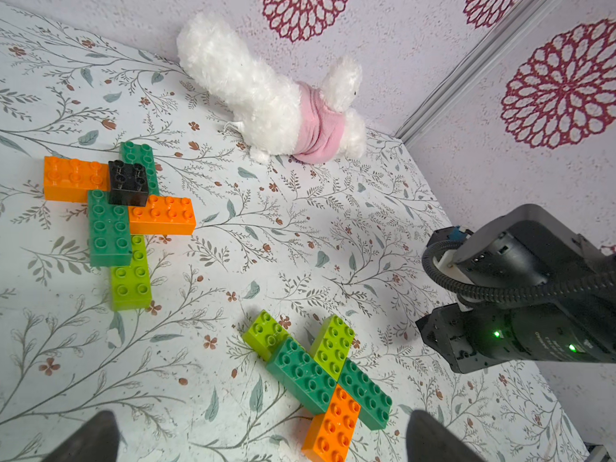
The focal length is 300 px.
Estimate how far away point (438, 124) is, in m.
0.752
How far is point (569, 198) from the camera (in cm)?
57.0
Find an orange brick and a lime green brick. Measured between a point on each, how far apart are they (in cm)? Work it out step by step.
Orange brick: at (327, 441), depth ≈ 25.8 cm
Lime green brick: at (265, 336), depth ≈ 30.2 cm
Difference in the image plane ≈ 9.2 cm
Depth difference = 30.2 - 25.8 = 4.4 cm
Straight-line distance = √(difference in the image plane² + depth difference²) = √(9.2² + 4.4²) = 10.2 cm
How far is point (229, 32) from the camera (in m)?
0.348
